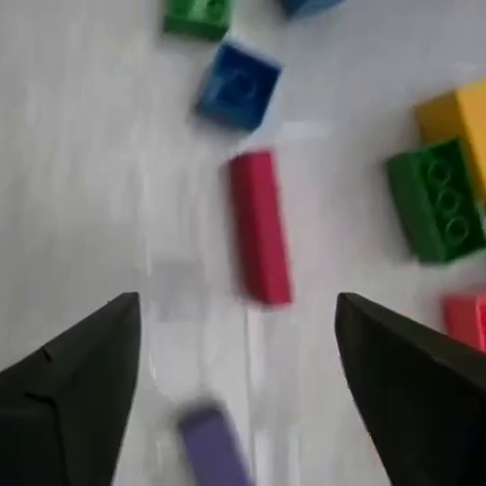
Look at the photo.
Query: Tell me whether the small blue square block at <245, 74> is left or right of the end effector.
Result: Right.
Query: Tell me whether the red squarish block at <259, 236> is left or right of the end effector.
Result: Right.
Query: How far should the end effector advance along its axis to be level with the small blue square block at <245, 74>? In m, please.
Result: 0.134 m.
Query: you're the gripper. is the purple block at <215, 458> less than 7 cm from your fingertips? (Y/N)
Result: N.
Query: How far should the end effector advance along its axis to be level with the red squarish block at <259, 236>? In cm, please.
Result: 10.4 cm.
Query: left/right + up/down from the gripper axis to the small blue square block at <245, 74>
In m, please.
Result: Right 0.014 m and up 0.058 m.
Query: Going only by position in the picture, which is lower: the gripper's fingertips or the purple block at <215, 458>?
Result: The purple block at <215, 458>.
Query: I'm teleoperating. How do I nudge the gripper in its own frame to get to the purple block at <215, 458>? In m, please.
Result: Left 0.001 m, down 0.115 m and forward 0.066 m.
